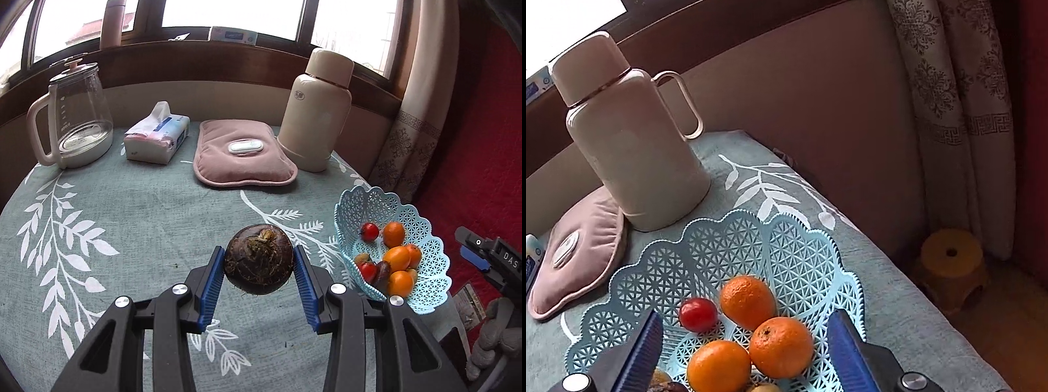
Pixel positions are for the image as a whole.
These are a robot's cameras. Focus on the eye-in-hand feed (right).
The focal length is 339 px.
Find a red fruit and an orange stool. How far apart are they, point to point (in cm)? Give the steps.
Red fruit: pixel (698, 314), depth ≈ 24.9 cm
Orange stool: pixel (952, 267), depth ≈ 80.7 cm
Offset across the image ≈ 62.0 cm
Depth offset = 80.7 − 24.9 = 55.8 cm
Distance = √(offset across the image² + depth offset²) = √(62.0² + 55.8²) = 83.4 cm
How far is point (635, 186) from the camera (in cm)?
38.7
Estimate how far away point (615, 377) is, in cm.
8.1
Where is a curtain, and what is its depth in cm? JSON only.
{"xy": [944, 53], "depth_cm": 55.3}
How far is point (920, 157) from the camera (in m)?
0.865
